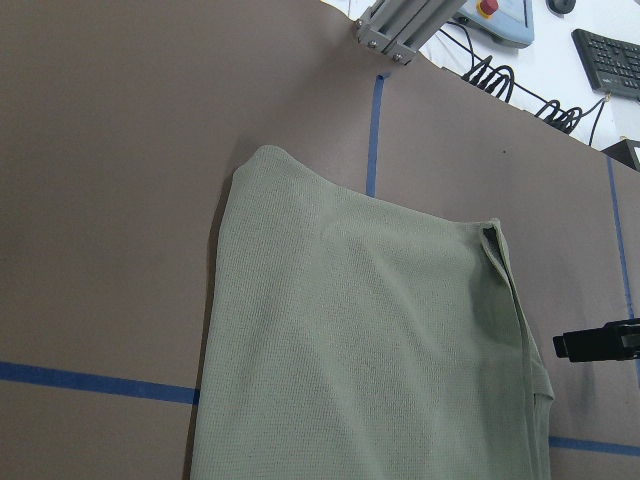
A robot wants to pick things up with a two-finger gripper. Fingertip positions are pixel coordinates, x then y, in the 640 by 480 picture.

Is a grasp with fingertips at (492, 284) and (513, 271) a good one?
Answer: Yes

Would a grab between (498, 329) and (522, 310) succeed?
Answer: No

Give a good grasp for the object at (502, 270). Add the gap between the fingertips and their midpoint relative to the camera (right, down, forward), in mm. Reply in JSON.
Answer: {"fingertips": [[482, 285], [520, 276]], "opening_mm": 61, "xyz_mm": [190, 40, 488]}

